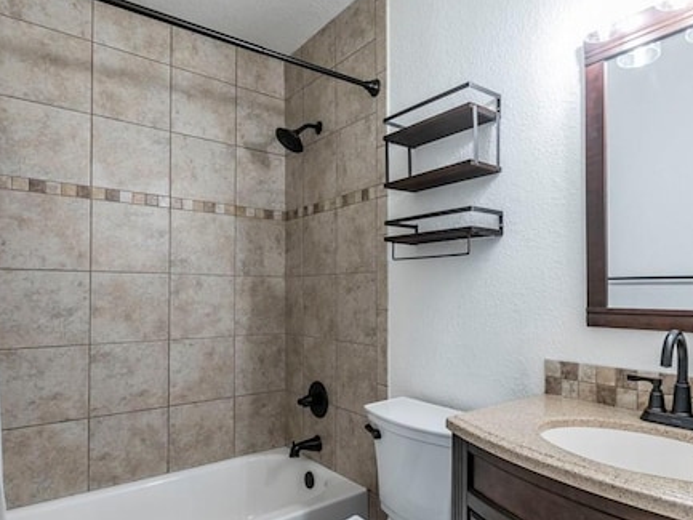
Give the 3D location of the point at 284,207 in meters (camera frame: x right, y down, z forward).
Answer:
(-0.33, -0.28, 2.65)

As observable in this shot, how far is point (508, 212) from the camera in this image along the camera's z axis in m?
1.42

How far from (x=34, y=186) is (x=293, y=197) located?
3.61 ft

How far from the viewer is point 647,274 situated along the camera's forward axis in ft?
3.60

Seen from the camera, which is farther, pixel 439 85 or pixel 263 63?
pixel 263 63

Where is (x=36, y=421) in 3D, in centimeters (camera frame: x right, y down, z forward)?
(-122, 65, 202)

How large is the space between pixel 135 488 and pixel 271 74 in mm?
2112

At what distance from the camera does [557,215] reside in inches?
50.7

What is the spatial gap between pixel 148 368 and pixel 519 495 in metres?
1.84

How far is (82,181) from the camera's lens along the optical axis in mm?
2142

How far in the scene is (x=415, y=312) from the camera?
1.79 m

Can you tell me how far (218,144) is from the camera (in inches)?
97.0

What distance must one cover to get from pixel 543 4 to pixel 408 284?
1.02 m

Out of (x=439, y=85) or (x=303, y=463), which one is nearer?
(x=439, y=85)

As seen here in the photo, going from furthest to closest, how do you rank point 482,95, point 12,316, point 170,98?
point 170,98 > point 12,316 > point 482,95

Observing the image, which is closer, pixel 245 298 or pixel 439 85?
pixel 439 85

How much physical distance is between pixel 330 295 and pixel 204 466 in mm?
1010

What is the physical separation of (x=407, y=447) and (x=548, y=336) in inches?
21.4

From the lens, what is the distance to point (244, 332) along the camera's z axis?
248 centimetres

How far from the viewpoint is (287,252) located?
2.63m

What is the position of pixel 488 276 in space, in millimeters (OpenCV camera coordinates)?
(463, 52, 1486)

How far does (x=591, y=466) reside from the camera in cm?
73

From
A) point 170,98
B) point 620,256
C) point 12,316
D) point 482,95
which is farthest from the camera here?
point 170,98
